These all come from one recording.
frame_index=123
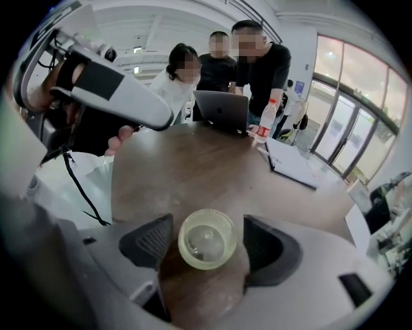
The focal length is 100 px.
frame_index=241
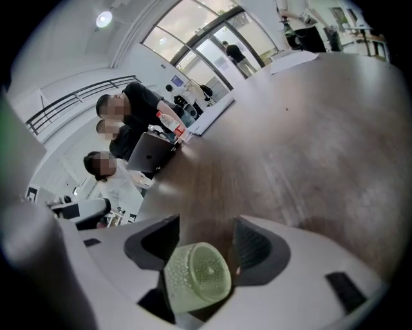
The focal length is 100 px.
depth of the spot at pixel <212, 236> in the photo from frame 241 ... 11 cm
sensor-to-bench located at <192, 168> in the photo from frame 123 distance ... 29 cm
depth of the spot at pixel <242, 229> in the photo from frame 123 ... 16 cm
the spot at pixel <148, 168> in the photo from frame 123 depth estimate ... 28 cm
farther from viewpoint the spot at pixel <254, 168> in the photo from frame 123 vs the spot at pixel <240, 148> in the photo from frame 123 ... the spot at pixel <240, 148> in the photo from frame 123
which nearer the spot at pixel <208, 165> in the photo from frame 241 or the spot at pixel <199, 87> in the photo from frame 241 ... the spot at pixel <208, 165> in the photo from frame 241
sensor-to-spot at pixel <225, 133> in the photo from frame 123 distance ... 53 cm
